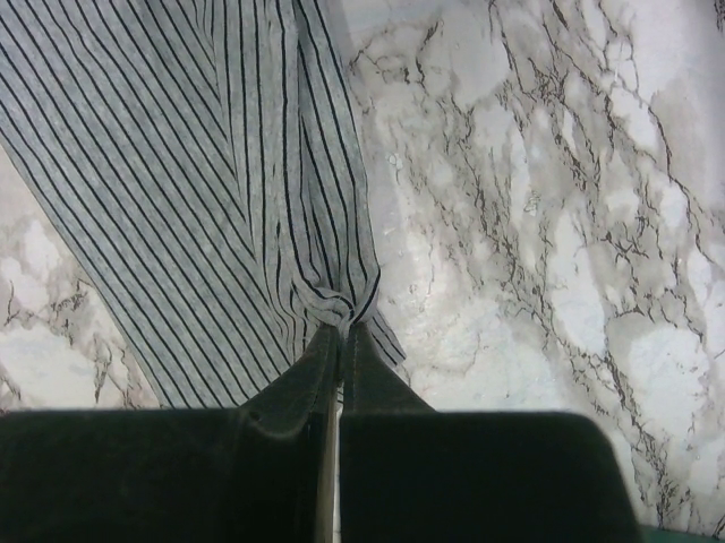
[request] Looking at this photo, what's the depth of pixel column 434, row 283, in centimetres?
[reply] 21.6 cm.
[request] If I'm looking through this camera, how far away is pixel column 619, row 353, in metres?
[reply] 0.229 m.
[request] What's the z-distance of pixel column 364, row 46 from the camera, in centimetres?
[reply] 19.5 cm.
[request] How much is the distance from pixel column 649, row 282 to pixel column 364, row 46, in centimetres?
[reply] 18.0 cm.
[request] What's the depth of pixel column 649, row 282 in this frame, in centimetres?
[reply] 22.3 cm.
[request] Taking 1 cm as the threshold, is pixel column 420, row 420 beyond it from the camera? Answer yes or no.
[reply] Yes.
